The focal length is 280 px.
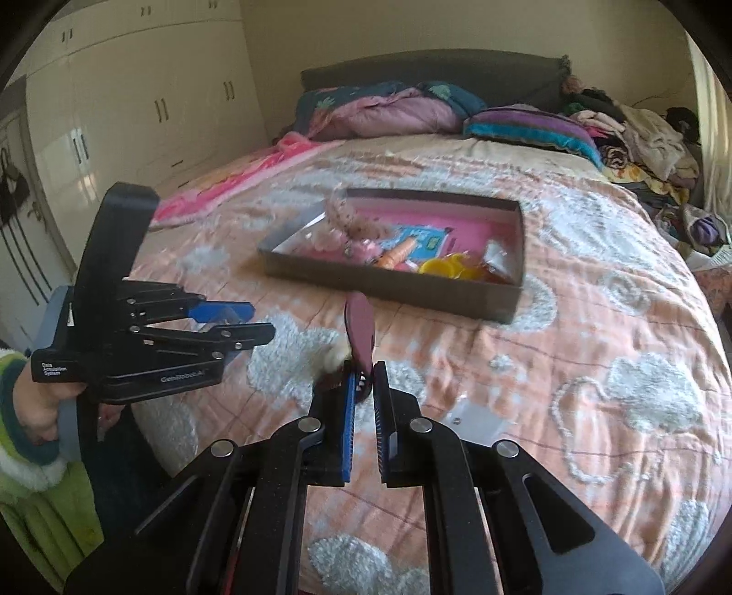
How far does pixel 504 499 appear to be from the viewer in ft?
0.166

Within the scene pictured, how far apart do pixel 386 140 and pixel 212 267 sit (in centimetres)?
107.3

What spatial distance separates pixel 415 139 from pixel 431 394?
3.917 ft

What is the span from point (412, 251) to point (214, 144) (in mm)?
2693

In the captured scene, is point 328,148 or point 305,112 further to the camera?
point 305,112

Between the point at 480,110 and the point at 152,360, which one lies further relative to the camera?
the point at 480,110

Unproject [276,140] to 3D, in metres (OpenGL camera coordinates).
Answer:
(-0.815, 1.479, -2.222)

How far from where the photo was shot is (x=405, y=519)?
13.2 cm

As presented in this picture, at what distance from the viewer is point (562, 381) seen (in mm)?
175

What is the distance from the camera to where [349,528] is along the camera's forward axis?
0.134 metres

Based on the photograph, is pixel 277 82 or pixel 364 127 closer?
pixel 364 127

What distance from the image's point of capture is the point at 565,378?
0.577 feet

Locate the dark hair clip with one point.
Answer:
(361, 330)

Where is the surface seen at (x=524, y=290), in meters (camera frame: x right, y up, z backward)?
(0.165, 0.009, -0.256)

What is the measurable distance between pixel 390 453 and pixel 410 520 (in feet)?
0.356

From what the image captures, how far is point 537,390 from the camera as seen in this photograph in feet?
0.579

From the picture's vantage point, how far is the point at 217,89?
185.4cm

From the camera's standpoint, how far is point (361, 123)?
3.970 feet
